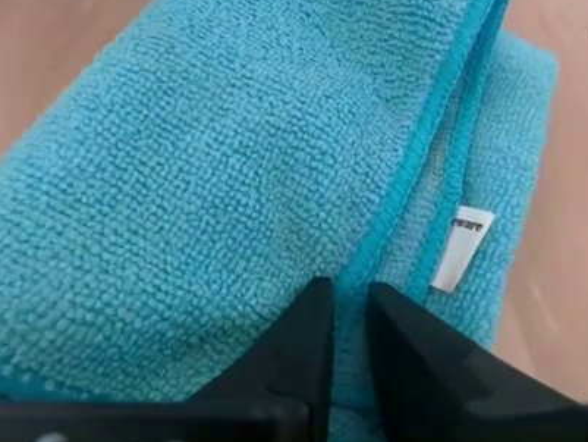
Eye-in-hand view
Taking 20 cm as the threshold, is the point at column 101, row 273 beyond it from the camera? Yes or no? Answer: No.
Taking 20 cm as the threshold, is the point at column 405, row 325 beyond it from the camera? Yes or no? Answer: No.
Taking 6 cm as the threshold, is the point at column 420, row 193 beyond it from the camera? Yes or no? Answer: Yes.
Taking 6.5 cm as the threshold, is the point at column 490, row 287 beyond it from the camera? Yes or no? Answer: Yes.
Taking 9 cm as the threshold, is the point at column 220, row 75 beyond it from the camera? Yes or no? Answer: Yes.
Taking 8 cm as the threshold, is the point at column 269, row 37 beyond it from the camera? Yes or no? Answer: Yes.
